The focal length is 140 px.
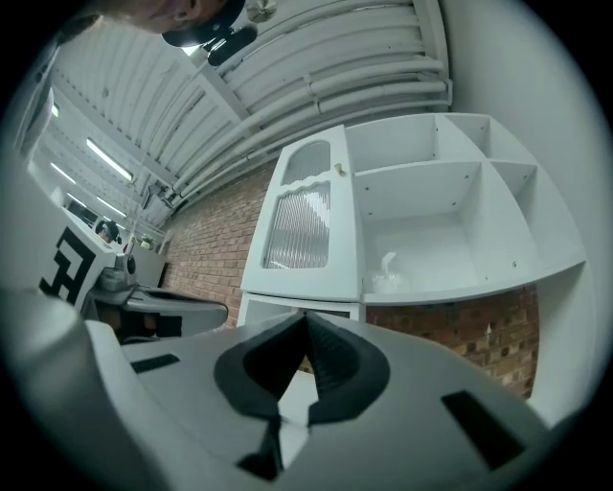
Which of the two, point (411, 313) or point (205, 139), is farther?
point (205, 139)

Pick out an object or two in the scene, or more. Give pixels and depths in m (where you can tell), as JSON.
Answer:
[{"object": "small knob", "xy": [338, 169], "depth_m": 0.352}, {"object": "crumpled clear bag", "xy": [387, 274]}]

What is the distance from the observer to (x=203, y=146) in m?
1.456

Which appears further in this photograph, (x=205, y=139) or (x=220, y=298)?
(x=205, y=139)

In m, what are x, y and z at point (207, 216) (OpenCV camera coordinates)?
(-1.112, -0.315, 1.439)

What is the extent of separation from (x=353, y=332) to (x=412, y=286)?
437 mm

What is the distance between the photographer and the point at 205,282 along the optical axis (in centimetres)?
95.3

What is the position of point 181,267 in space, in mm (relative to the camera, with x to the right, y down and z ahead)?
(-1347, 250, 1276)

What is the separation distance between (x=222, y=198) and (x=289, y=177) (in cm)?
133.6

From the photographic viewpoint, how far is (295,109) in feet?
2.994

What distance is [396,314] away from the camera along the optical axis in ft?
1.302

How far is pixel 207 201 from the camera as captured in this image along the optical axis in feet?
5.474

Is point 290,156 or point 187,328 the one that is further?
point 290,156

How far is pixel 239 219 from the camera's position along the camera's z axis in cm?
107.8

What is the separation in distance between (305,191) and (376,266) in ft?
1.102

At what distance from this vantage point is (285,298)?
298 mm

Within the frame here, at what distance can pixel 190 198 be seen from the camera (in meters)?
2.120

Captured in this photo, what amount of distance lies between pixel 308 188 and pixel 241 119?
4.434 feet
